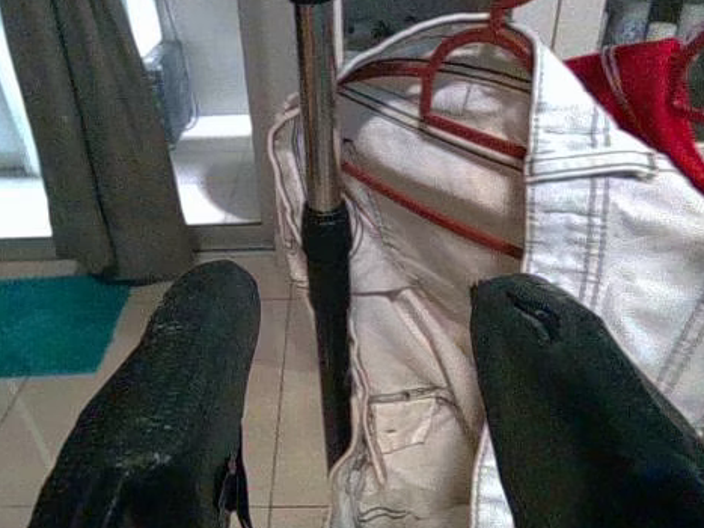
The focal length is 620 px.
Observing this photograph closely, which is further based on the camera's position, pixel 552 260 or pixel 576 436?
pixel 552 260

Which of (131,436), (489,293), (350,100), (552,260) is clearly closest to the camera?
(131,436)

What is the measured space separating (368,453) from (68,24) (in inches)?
38.05

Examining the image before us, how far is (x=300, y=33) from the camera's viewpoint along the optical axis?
31.0cm

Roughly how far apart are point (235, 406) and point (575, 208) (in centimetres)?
25.0

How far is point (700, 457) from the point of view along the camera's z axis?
0.063 metres

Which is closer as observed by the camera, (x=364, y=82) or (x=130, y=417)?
(x=130, y=417)

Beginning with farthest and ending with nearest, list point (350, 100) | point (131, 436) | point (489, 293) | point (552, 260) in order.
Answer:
point (350, 100), point (552, 260), point (489, 293), point (131, 436)

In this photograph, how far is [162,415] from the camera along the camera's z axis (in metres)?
0.062

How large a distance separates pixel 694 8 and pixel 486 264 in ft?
2.596

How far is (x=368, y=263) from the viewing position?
0.485 meters

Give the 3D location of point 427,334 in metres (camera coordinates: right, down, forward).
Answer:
(0.062, 0.058, 0.515)

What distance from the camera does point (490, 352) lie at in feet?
0.299

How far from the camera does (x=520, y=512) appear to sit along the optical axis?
0.086m

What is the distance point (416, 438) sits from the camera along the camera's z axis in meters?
0.528

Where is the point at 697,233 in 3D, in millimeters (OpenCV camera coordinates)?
(152, -14, 281)

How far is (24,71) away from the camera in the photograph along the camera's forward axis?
1087 mm

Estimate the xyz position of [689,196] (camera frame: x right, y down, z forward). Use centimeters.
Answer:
(15.0, -3.0, 28.3)

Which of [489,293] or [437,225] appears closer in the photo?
[489,293]

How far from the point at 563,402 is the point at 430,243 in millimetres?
358

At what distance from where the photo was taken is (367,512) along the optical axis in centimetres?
43.6

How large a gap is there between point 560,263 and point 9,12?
110.7cm

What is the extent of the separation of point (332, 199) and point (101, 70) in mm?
900
